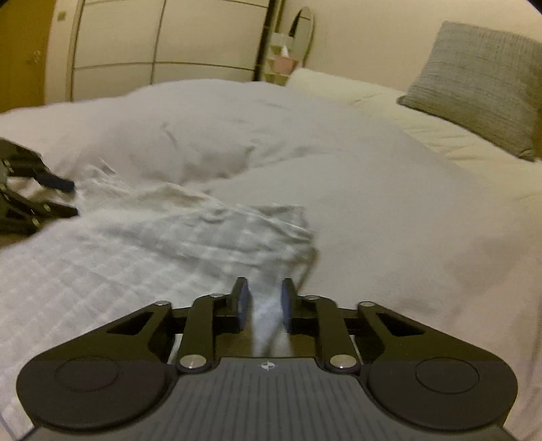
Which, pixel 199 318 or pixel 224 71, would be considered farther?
pixel 224 71

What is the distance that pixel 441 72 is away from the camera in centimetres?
39.4

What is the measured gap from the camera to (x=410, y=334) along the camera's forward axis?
70 mm

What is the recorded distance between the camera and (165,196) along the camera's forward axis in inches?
9.01

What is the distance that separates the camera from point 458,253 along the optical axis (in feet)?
0.571

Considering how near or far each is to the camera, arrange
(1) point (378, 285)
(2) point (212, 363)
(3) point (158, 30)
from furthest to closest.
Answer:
1. (3) point (158, 30)
2. (1) point (378, 285)
3. (2) point (212, 363)

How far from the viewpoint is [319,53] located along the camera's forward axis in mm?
859

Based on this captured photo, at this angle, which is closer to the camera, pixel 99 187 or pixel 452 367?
pixel 452 367

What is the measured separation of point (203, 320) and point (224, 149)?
13.12 inches

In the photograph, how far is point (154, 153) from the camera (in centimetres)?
34.1

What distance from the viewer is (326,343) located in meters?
0.066

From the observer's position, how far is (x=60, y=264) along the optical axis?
14.9cm

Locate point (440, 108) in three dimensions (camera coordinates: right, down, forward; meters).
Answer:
(0.363, -0.275, 0.413)

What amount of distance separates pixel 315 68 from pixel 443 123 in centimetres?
69.0

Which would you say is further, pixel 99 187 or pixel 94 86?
pixel 94 86

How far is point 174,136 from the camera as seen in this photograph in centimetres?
36.9

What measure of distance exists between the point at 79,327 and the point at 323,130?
0.465 meters

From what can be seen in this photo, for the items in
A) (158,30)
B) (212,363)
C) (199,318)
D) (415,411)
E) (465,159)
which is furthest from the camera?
(158,30)

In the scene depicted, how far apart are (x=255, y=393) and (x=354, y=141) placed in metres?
0.431

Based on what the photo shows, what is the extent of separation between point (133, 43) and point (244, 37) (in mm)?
804

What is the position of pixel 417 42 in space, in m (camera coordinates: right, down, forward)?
(0.418, -0.558, 0.484)

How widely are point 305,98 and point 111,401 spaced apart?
725 millimetres

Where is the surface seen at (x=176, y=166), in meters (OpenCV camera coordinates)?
(-0.140, -0.098, 0.337)
